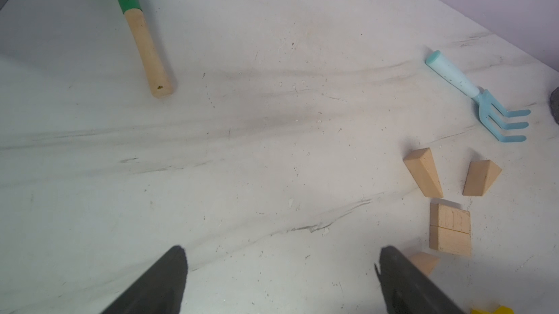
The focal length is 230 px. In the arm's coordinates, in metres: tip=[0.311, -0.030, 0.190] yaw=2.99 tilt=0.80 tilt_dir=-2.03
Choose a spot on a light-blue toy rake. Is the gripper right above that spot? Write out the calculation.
Light-blue toy rake: pixel (438, 62)
Going straight down, the gripper lands at: (239, 223)
Offset right in the picture ≈ 0.309 m
Offset up in the picture ≈ 0.228 m
Picture right, in the arm's axes = (cos(yaw), sin(yaw)) = (cos(2.99), sin(2.99)) = (-0.989, 0.151)
Picture up, in the arm's axes = (-sin(yaw), cos(yaw)) = (-0.151, -0.989)
Move = offset right * picture right + offset up * picture up = 0.309 * (-0.989, 0.151) + 0.228 * (-0.151, -0.989) = (-0.340, -0.179) m
Goal = tip + move = (0.311, -0.030) + (-0.340, -0.179) = (-0.029, -0.209) m
Length of the move = sqrt((-0.340)^2 + (-0.179)^2) = 0.384 m
Lined up (within 0.02 m)? 0.384 >= 0.02, so no
